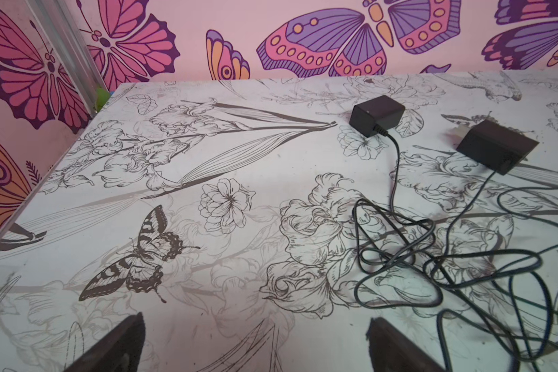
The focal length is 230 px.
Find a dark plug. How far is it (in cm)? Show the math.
Pixel: (381, 110)
Edges: (371, 99), (381, 127)
Size in pixels = √((381 − 371)² + (127 − 99)²) = 30 px
Physical size ≈ 3.7 cm
Depth = focal length × physical size / size in pixels = 230 × 3.7 / 30 = 28.4 cm
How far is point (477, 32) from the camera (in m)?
0.35
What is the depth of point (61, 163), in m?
0.27
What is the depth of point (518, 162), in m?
0.22
